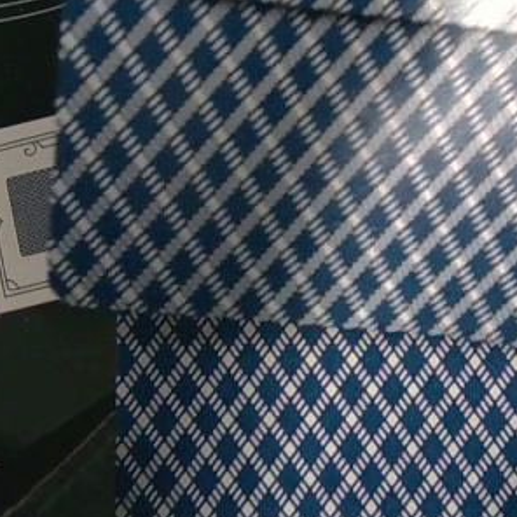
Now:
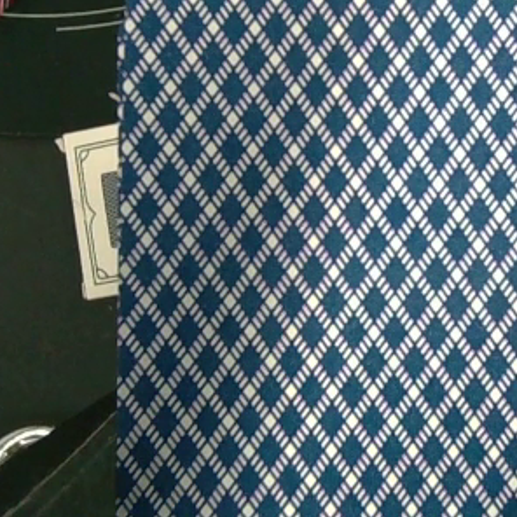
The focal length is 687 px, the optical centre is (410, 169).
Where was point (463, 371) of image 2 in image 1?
moved
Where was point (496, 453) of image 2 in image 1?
moved
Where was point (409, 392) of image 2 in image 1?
moved
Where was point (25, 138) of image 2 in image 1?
out of view
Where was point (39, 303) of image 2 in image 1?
out of view
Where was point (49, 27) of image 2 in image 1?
out of view
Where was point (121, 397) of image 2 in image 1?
on the gripper
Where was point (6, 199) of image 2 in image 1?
out of view
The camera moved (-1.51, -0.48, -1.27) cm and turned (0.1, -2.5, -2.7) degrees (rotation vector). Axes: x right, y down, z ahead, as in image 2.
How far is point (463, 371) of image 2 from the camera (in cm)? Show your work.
Match in image 1: it moved, so can't triangulate
Estimated depth ≈ 6.8 cm
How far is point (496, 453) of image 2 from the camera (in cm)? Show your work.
Match in image 1: it moved, so can't triangulate
Estimated depth ≈ 6.8 cm
